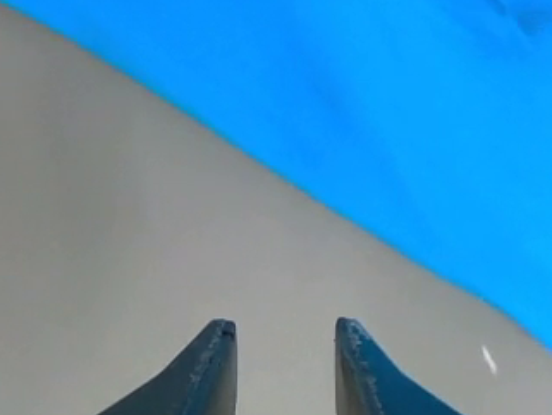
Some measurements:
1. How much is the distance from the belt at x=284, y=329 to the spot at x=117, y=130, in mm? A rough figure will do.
No belt in view, so I can't say.
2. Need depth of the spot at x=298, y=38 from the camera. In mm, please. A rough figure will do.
About 227 mm
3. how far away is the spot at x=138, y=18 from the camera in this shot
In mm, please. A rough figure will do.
About 218 mm
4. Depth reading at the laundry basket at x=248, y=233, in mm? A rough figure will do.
No laundry basket in view, so I can't say.
